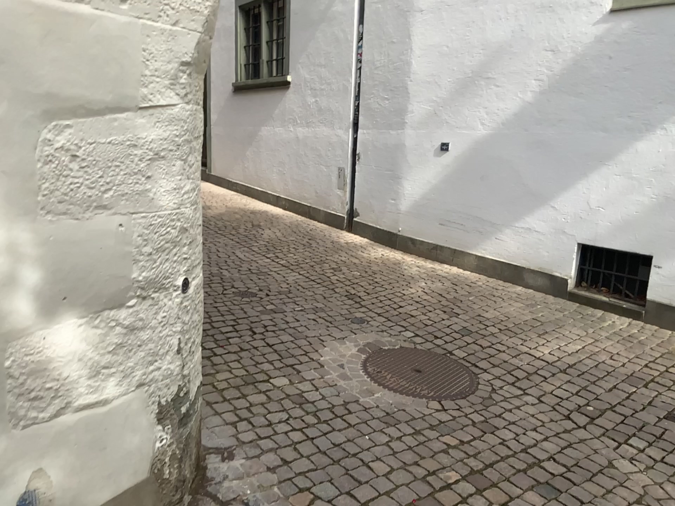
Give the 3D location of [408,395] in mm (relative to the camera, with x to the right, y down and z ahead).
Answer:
(434, 803, 3162)

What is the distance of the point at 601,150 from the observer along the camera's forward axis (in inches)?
178

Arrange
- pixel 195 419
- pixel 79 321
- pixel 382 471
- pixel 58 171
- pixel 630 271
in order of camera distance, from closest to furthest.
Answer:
pixel 58 171
pixel 79 321
pixel 195 419
pixel 382 471
pixel 630 271

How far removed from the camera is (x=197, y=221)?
6.76 feet

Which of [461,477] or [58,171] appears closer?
[58,171]

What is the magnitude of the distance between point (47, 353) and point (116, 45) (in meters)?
0.91

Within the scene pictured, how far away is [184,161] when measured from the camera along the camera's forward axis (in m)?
1.92

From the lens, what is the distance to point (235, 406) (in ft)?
9.30

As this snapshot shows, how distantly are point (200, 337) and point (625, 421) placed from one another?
2336mm

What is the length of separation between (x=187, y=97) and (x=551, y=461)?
225 centimetres

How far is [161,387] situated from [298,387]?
3.90 ft

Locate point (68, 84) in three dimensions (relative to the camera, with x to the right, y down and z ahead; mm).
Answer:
(-718, -460, 1525)

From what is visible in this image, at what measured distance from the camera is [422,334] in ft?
13.2

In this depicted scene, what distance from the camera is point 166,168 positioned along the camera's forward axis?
6.07 feet

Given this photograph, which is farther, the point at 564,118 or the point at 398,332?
the point at 564,118

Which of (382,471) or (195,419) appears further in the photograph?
(382,471)

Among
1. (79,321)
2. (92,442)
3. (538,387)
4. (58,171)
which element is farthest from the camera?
(538,387)

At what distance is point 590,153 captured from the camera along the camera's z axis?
4.59 m

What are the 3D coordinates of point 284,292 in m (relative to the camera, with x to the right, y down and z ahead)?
(-0.39, 0.32, 4.59)

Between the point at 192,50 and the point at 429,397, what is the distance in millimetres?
2227

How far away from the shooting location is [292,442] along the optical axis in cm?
257

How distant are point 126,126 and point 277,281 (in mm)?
3200

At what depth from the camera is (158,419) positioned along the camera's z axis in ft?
6.63
